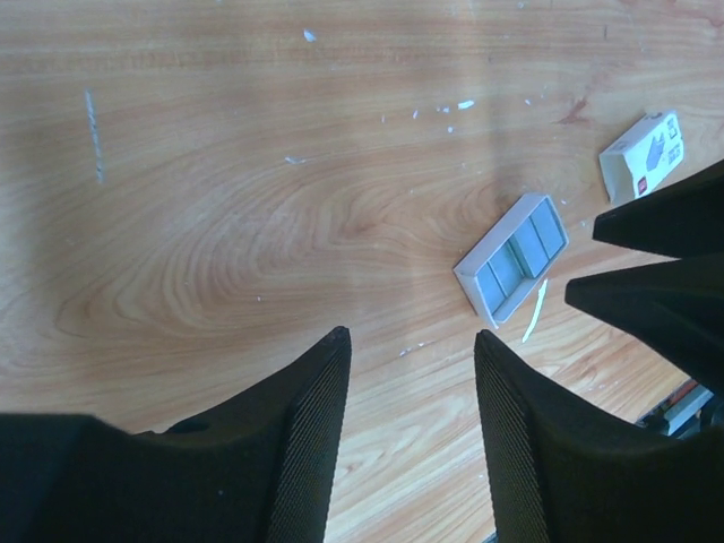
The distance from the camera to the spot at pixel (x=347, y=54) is 6.6 in.
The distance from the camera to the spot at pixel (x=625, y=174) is 9.5 in.
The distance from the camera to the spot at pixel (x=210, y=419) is 3.2 in.
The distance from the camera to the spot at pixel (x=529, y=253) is 8.3 in.
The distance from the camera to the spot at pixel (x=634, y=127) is 10.1 in.
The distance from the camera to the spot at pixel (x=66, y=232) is 5.3 in.
